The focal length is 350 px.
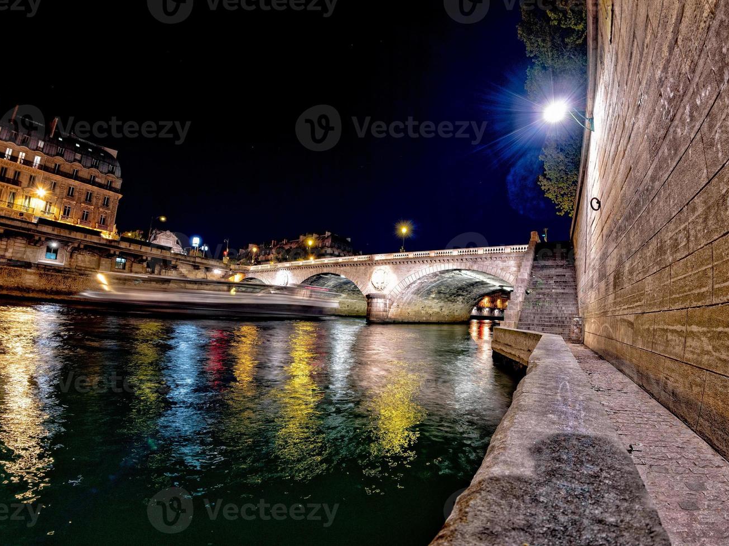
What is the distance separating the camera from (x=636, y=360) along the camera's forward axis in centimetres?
518

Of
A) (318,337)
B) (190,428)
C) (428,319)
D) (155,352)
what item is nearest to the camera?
(190,428)

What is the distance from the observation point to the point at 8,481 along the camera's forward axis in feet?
10.6

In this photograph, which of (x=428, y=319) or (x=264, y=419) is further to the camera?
(x=428, y=319)

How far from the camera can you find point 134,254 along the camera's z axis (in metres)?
40.8

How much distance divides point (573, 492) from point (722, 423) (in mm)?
2120

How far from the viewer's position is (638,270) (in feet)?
16.7

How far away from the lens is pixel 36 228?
32.8m

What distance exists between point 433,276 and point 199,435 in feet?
107

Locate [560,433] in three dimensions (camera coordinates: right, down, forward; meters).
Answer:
(1.28, 1.05, 2.30)

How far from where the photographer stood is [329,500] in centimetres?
336

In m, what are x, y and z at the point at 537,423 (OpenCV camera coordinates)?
(1.23, 1.07, 2.49)

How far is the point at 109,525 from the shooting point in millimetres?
2795

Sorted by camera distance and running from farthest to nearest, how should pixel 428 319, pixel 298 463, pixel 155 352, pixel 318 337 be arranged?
pixel 428 319, pixel 318 337, pixel 155 352, pixel 298 463

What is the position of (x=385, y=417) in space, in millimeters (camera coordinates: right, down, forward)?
(345, 2467, 5922)

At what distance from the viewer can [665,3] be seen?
12.6 ft

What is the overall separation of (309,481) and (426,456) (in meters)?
1.63

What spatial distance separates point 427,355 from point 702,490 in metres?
12.1

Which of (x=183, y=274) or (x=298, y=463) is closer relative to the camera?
(x=298, y=463)

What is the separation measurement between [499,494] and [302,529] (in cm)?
219

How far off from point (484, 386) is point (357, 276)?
33265mm

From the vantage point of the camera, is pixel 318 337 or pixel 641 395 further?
pixel 318 337

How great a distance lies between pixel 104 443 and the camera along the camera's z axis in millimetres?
4131
